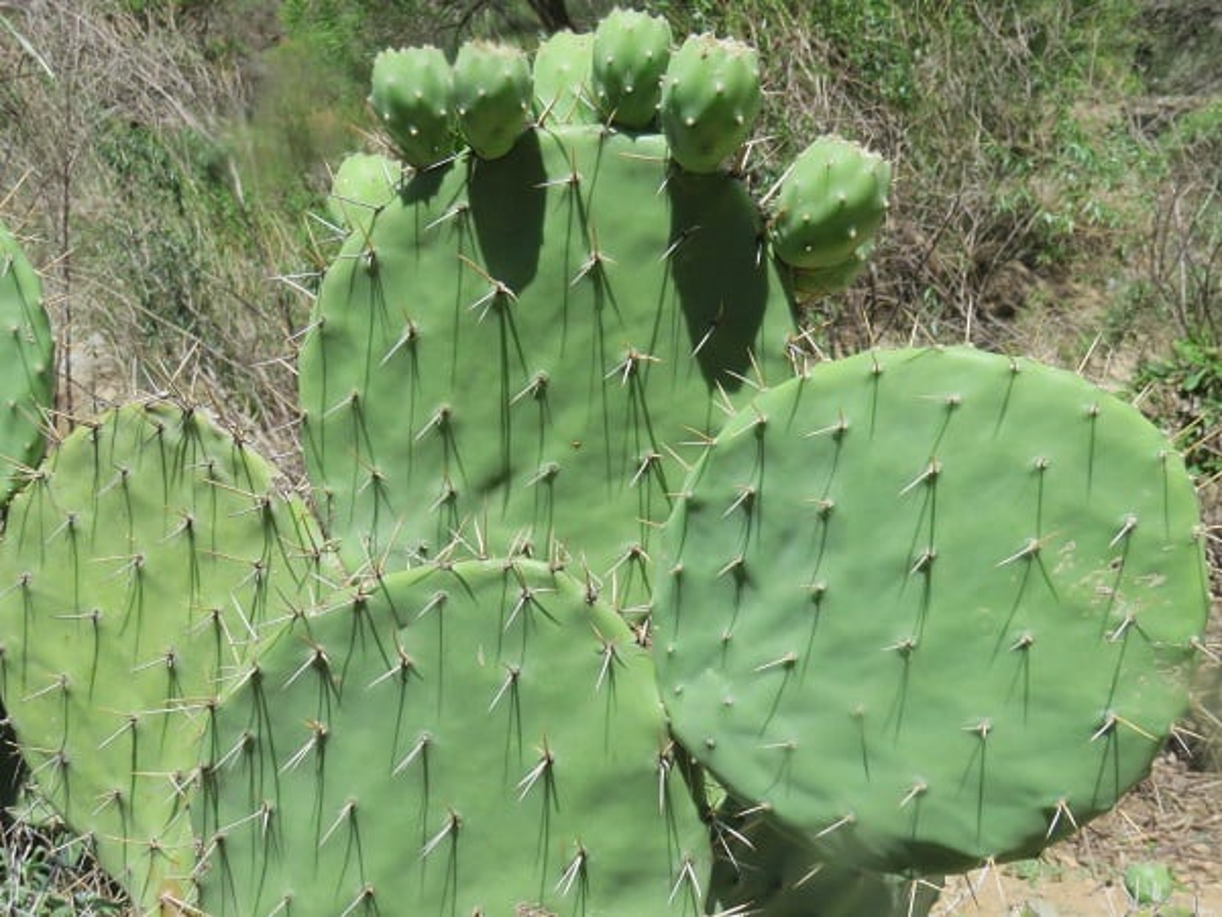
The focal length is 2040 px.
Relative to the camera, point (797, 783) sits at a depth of 85.1 centimetres.
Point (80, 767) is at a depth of 105.3 centimetres.
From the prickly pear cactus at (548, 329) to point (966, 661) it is 24.8 centimetres.
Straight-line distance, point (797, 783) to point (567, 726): 10.6 centimetres.
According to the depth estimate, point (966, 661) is 82.2 centimetres from the camera.
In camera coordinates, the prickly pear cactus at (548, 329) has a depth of 93.2 centimetres.
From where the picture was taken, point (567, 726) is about 88.8 centimetres away.
